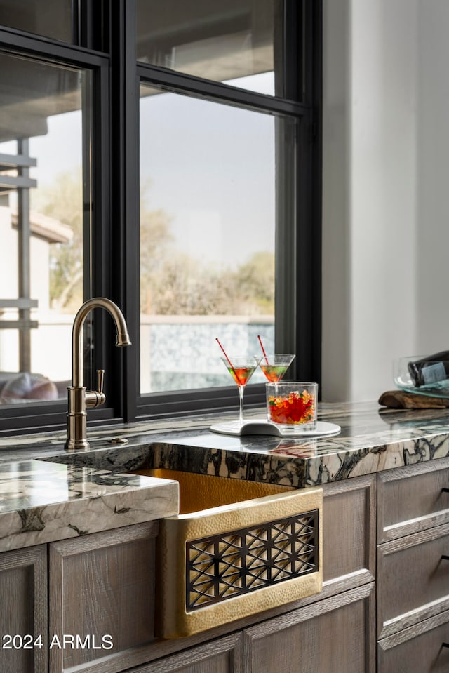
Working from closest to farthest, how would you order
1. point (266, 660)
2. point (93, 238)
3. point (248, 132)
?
point (266, 660) < point (93, 238) < point (248, 132)

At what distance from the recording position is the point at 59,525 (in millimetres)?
1229

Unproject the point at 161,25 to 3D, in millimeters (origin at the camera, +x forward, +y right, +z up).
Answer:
(2392, -187, 917)

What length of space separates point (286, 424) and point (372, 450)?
25 centimetres

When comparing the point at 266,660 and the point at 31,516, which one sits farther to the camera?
the point at 266,660

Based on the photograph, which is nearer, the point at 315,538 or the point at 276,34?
the point at 315,538

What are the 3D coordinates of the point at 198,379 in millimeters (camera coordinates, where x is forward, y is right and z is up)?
(2576, -81, -136)

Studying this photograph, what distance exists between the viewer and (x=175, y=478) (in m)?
1.87

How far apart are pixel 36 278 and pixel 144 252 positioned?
1.38 ft

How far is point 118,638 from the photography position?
52.2 inches

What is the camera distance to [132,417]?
227 centimetres

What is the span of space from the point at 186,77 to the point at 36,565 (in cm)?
168

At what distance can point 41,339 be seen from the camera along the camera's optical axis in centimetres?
213

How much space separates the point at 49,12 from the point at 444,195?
1.59 m

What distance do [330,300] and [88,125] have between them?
1070 millimetres

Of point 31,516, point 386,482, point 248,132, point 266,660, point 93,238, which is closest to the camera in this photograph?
point 31,516

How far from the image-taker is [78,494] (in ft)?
4.28

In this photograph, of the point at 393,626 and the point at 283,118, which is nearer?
the point at 393,626

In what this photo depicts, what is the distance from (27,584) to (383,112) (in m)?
2.22

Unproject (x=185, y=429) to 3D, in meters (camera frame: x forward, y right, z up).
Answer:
(2.11, -0.10, -0.24)

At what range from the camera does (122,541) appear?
1.34 m

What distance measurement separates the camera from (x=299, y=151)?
2.85 meters

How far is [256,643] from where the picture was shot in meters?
1.55
